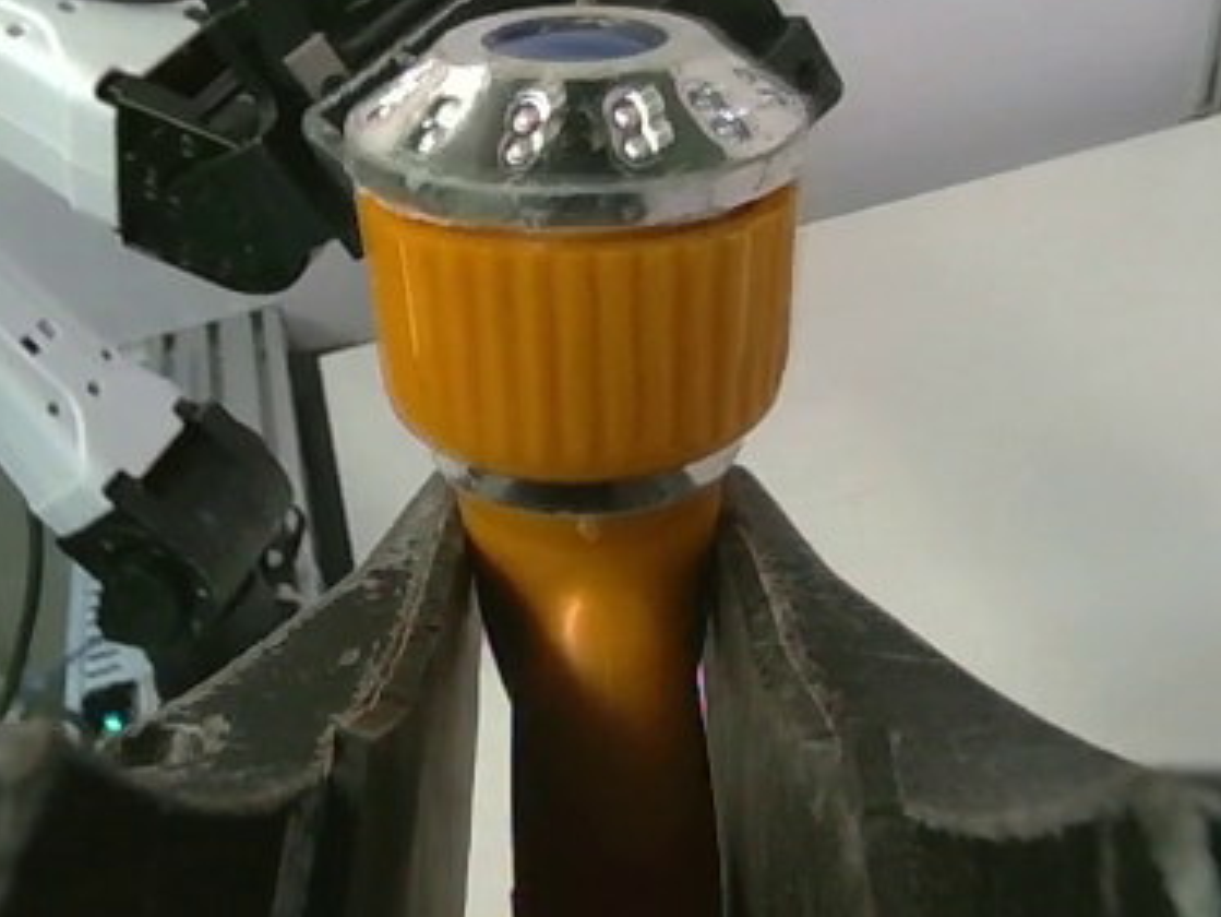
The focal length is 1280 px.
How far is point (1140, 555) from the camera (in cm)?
61.1
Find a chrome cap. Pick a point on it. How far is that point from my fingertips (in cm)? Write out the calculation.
Where the fingertips would meet: pixel (596, 488), depth ≈ 14.9 cm
Chrome cap: pixel (554, 116), depth ≈ 9.8 cm
Ahead = object depth - fingertip depth = 9.8 - 14.9 = -5.1 cm
Right of the fingertips ≈ -0.3 cm
Down from the fingertips ≈ -3.4 cm
Distance = √(ahead² + right² + down²) = √((-5.1)² + (-0.3)² + (-3.4)²) = 6.1 cm
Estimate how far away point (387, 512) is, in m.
0.702
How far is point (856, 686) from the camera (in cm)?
8.5
